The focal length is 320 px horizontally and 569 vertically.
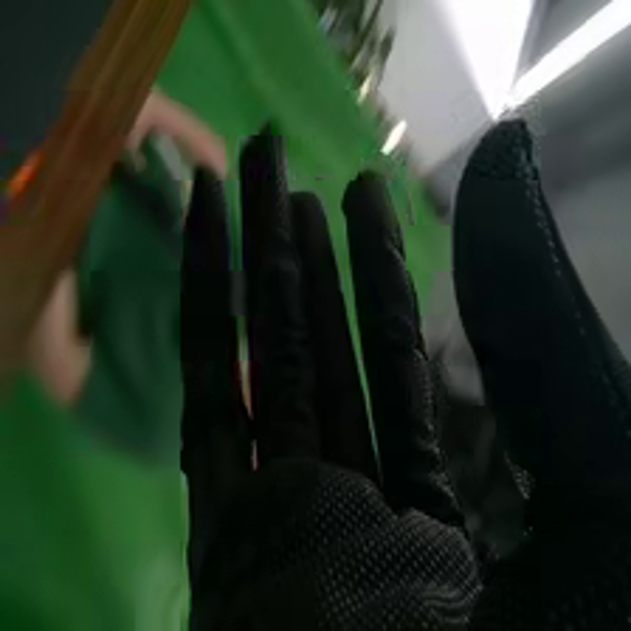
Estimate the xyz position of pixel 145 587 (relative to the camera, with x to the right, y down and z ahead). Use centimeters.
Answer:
(-64.5, 57.3, 117.2)

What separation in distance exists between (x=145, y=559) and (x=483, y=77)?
11.242 ft

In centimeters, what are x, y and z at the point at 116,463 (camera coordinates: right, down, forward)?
(-73.9, 31.0, 115.7)

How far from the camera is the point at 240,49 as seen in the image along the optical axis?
131.7 centimetres

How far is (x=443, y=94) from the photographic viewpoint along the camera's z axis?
3316 millimetres

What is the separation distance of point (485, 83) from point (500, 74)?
126 millimetres

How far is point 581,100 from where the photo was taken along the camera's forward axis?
8.772ft

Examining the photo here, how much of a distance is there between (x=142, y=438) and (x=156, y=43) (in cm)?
59.1

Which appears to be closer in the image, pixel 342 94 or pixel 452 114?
pixel 342 94

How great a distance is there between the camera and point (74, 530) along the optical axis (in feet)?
3.651

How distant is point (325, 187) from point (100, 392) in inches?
38.82

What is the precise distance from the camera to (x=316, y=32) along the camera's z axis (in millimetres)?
1378

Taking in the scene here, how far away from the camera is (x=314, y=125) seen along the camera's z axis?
1424 millimetres

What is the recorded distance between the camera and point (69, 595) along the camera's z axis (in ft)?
3.620

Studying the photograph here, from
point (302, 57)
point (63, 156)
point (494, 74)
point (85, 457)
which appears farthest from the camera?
point (494, 74)

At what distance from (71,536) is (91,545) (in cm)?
6.4

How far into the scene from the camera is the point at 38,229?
0.932 ft

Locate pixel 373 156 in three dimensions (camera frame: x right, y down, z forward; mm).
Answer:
(260, -421, 1514)

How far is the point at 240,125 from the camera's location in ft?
4.291

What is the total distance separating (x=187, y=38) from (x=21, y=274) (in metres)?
1.143

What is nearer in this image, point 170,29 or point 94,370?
point 170,29

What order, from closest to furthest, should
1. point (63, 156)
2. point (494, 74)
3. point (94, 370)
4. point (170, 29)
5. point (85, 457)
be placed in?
point (63, 156)
point (170, 29)
point (94, 370)
point (85, 457)
point (494, 74)

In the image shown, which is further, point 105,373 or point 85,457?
point 85,457
